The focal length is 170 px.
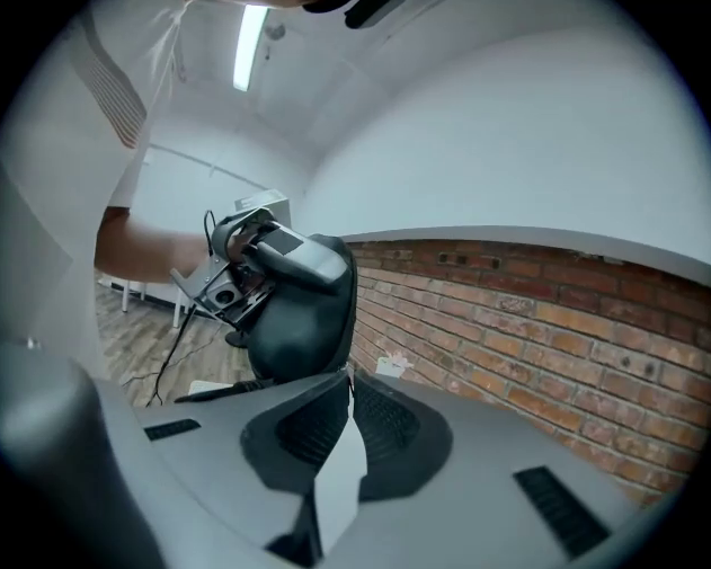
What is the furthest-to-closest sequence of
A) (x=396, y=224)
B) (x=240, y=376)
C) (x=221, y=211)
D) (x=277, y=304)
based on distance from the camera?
(x=221, y=211)
(x=240, y=376)
(x=396, y=224)
(x=277, y=304)

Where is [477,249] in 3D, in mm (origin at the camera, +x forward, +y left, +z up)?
(514, -423, 122)

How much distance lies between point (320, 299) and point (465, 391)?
55.4 centimetres

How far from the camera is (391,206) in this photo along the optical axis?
724 millimetres

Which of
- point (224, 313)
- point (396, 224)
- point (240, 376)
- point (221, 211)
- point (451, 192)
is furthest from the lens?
point (221, 211)

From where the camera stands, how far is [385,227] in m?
0.713

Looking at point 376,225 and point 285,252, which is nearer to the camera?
point 285,252

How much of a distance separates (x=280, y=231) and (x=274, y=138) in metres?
3.197

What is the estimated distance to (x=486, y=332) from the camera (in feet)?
1.393

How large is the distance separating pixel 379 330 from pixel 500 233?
23.36 inches

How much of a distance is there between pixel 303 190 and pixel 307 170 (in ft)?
1.217

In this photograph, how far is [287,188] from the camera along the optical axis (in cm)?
234.0

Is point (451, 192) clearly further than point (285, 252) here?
Yes

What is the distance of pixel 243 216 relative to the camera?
138 mm

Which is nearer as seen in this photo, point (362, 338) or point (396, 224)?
point (396, 224)

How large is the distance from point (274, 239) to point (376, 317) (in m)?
0.712

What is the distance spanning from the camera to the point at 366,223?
2.757ft

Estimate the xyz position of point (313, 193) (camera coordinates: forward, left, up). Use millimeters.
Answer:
(2044, 544, 1198)

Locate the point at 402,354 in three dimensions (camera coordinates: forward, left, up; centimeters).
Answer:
(62.3, -18.5, -27.2)

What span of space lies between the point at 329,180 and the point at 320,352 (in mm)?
1949

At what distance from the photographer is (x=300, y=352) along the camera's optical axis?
99 millimetres

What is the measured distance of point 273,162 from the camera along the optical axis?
2.129 m

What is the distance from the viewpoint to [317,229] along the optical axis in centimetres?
143.5
